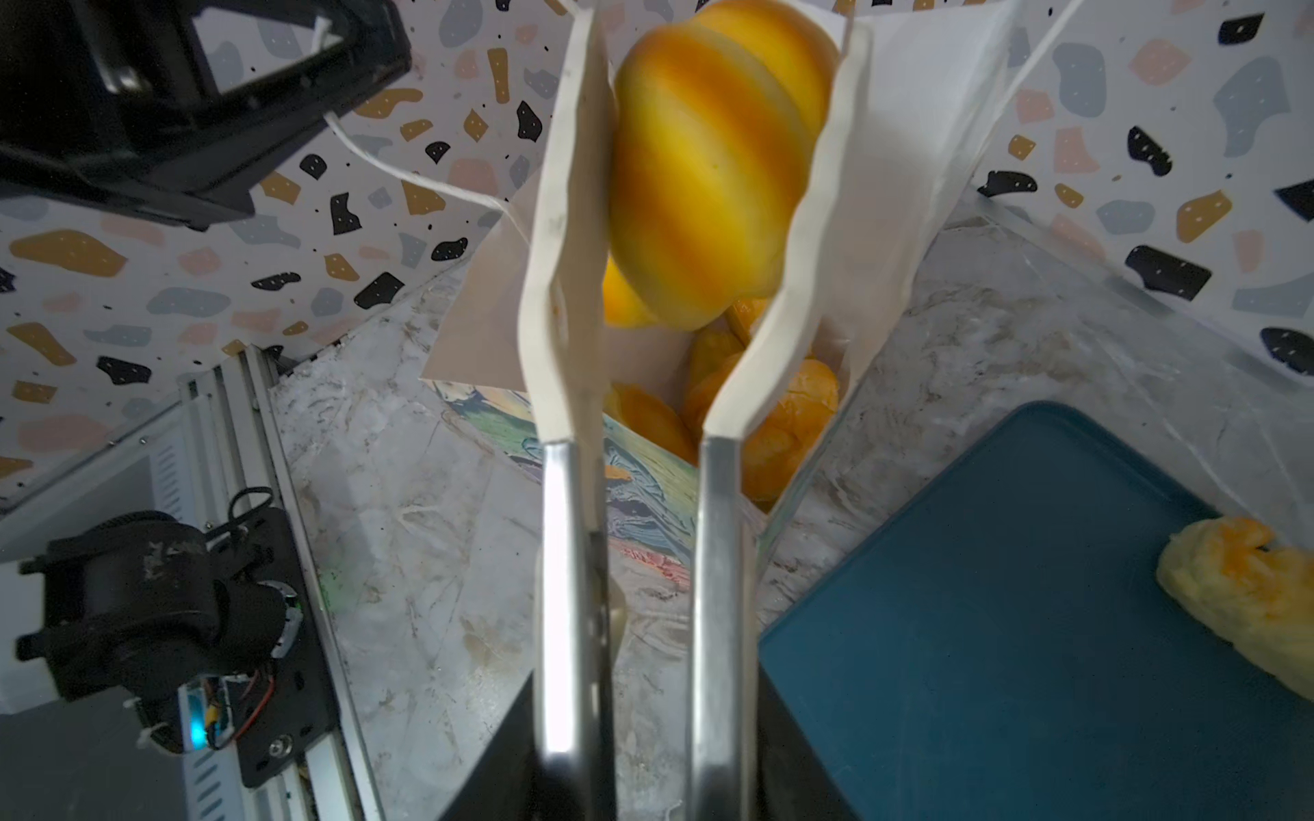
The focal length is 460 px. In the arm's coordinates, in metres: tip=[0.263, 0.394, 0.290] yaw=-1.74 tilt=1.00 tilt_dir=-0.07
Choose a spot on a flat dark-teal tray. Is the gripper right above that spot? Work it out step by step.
Flat dark-teal tray: pixel (995, 638)
Going straight down, the gripper lands at: (706, 690)
Error right in the image ≈ 0.193 m
Error up in the image ≈ 0.029 m
Image right, in the arm's axes = (cos(yaw), sin(yaw)) = (cos(-1.74), sin(-1.74)) = (-0.168, -0.986)
Image up, in the arm's axes = (-sin(yaw), cos(yaw)) = (0.986, -0.168)
Move = error right × image right + error up × image up = 0.193 × (-0.168, -0.986) + 0.029 × (0.986, -0.168) = (-0.004, -0.195) m
Target = tip + move = (0.263, 0.394) + (-0.004, -0.195) = (0.259, 0.199) m
Length of the move = √((-0.004)² + (-0.195)²) = 0.195 m
Lined up (within 0.02 m)? 0.195 ≥ 0.02, so no
